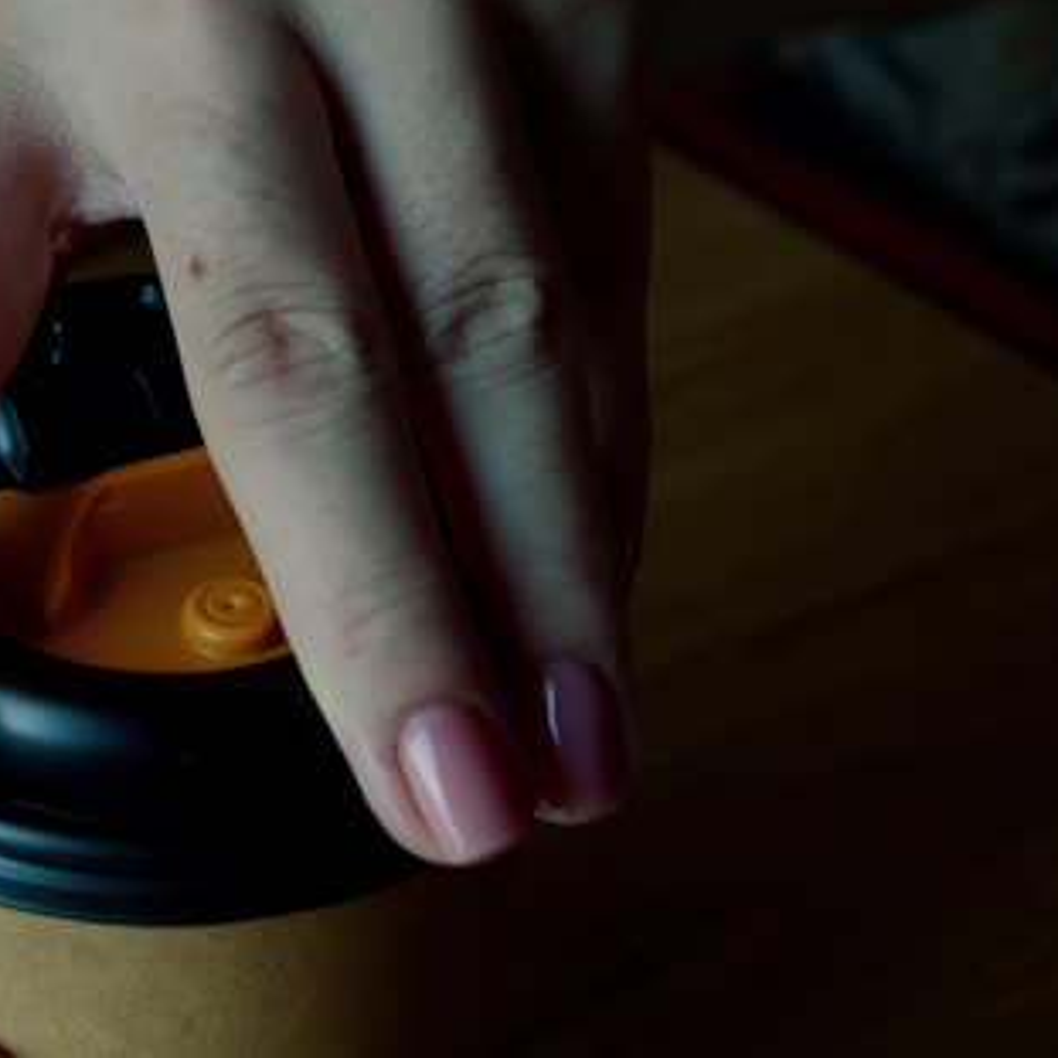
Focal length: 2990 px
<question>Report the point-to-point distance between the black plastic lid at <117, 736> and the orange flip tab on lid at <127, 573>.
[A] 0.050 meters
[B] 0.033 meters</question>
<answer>[B] 0.033 meters</answer>
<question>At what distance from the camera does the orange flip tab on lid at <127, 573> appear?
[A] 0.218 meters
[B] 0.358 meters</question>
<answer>[B] 0.358 meters</answer>
